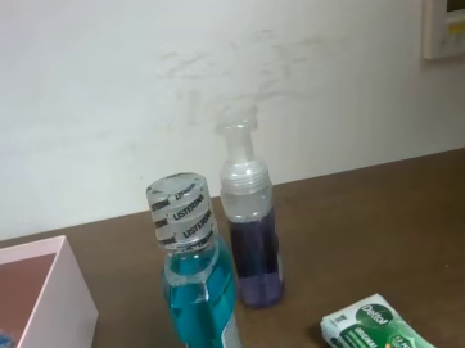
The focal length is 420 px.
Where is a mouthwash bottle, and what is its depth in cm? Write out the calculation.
Pixel: (197, 275)
Opposite edges: (173, 318), (235, 306)
Apparent size = √((235 − 173)² + (318 − 306)²) = 63 px
Real size ≈ 3.4 cm
Distance from the camera = focal length × real size ÷ apparent size = 420 × 3.4 ÷ 63 = 22.7 cm
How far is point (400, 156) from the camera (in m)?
0.62
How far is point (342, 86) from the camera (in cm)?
56.6
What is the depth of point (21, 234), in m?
0.64
